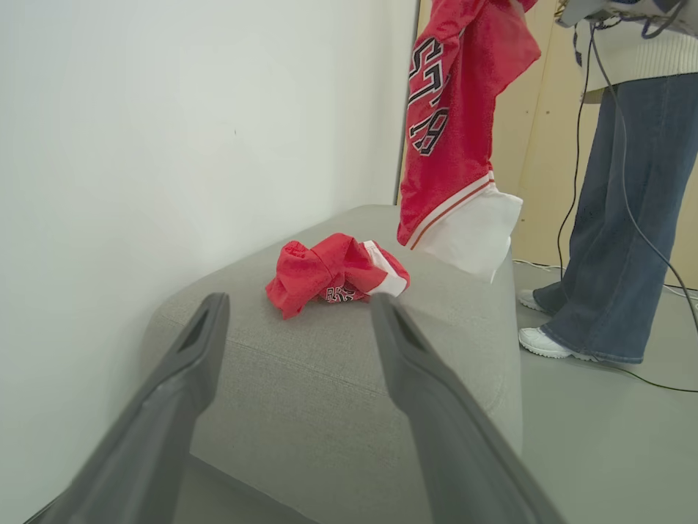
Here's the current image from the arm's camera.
- Can you see whether the spot at 539,316 or the spot at 321,86 is farther from the camera?
- The spot at 539,316
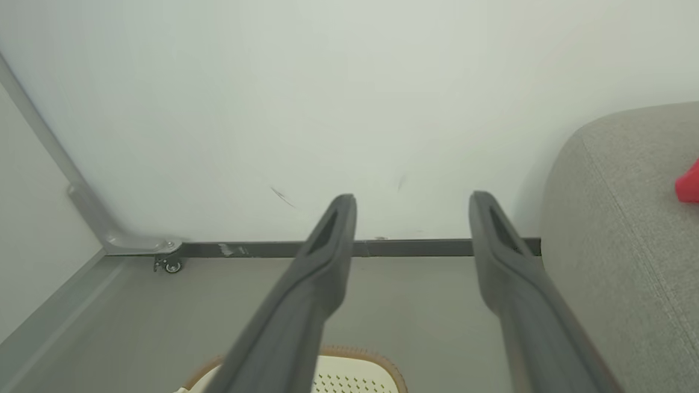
- Can you see whether the spot at 634,386 or the spot at 385,249 is farther from the camera?
- The spot at 385,249
